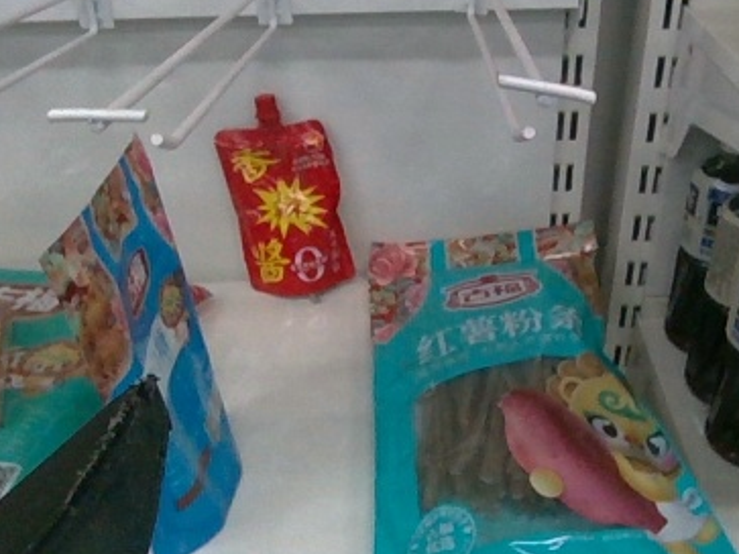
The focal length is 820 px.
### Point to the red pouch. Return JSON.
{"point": [288, 202]}

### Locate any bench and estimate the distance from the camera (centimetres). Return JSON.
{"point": null, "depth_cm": null}

